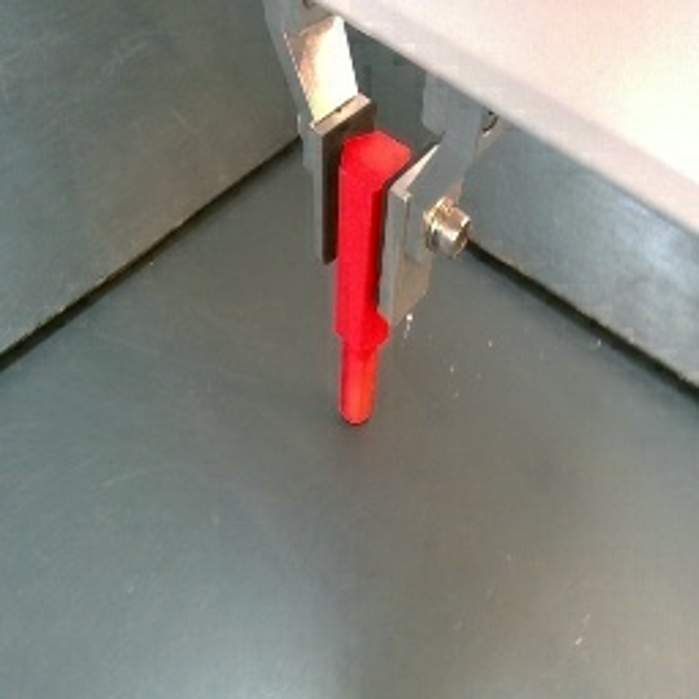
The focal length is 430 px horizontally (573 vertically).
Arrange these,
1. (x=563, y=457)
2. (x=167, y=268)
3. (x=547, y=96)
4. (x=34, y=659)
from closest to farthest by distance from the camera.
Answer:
(x=547, y=96)
(x=34, y=659)
(x=563, y=457)
(x=167, y=268)

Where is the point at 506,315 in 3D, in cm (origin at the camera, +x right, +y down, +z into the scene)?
(9.1, -1.5, 23.6)

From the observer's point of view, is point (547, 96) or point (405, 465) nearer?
point (547, 96)

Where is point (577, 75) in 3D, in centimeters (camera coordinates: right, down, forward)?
(3.5, -3.1, 6.3)

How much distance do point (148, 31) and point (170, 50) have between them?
0.044ft

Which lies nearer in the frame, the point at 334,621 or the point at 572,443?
the point at 334,621

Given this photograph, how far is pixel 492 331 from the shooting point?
231 millimetres

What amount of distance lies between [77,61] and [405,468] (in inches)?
9.41

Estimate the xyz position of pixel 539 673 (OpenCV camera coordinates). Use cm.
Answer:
(7.1, 8.6, 15.1)

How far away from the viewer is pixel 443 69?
3.02 inches

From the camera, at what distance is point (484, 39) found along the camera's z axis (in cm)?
7.0

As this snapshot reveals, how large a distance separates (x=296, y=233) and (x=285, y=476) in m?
0.127

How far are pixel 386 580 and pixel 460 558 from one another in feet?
0.101

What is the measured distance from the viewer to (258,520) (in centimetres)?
17.9

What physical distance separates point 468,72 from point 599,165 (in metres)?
0.025

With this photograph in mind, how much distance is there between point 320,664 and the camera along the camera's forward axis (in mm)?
153

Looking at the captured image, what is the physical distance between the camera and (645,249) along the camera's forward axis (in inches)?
8.42

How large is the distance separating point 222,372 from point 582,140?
0.183 m

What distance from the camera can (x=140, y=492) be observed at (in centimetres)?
18.5

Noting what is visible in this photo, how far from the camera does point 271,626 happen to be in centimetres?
15.9

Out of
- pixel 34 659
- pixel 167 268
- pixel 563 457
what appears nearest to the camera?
pixel 34 659

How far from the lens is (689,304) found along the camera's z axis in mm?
206

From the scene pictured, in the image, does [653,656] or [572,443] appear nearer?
[653,656]
